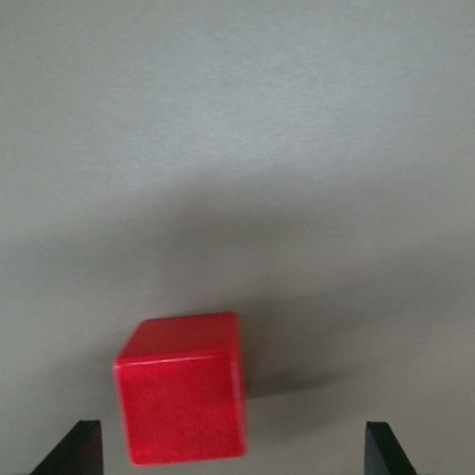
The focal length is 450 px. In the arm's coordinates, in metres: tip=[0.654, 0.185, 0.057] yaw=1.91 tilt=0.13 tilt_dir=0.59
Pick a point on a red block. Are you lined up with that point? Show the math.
Red block: at (179, 367)
Going straight down, the gripper lands at: (236, 392)
Offset right in the picture ≈ -0.023 m
Offset up in the picture ≈ 0.012 m
Picture right, in the arm's axes = (cos(yaw), sin(yaw)) = (cos(1.91), sin(1.91)) = (-0.333, 0.943)
Picture up, in the arm's axes = (-sin(yaw), cos(yaw)) = (-0.943, -0.333)
Move = offset right · picture right + offset up · picture up = -0.023 · (-0.333, 0.943) + 0.012 · (-0.943, -0.333) = (-0.004, -0.026) m
Target = tip + move = (0.654, 0.185) + (-0.004, -0.026) = (0.650, 0.159) m
Distance to move = √((-0.004)² + (-0.026)²) = 0.026 m
Lined up (within 0.02 m)? 0.026 ≥ 0.02, so no
